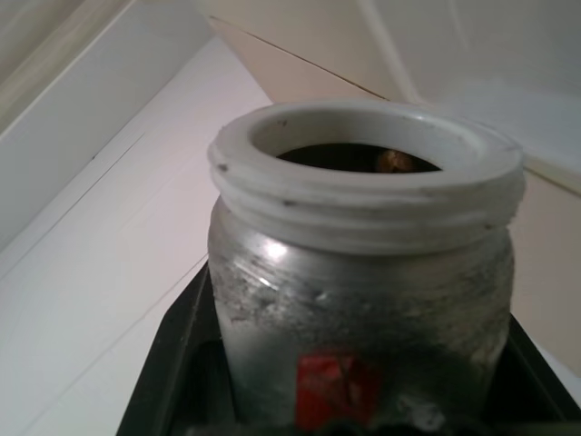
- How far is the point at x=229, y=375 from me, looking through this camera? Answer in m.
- About 0.061 m
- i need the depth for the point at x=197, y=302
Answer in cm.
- About 6.8 cm
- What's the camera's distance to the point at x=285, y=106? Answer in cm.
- About 6.4 cm
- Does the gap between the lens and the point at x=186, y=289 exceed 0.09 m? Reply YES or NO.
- NO
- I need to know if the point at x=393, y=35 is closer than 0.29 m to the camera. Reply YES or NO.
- YES
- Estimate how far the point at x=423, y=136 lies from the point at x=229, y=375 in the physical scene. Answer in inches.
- About 2.1 in
